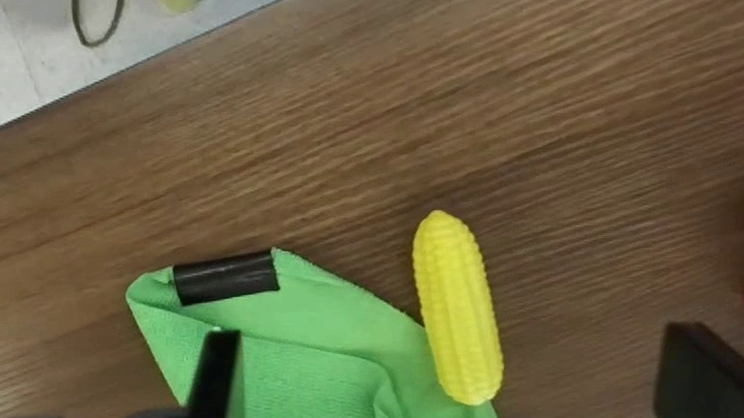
Any idea how wide the yellow corn cob is? Give it in m. Leave out the unit.
0.031

In the real world, how long is the yellow corn cob? Give it in m. Leave out the unit.
0.091

What's the spatial distance between the green cloth at (350, 404) and the yellow corn cob at (462, 340)? Give it in m. Leave out the unit.
0.076

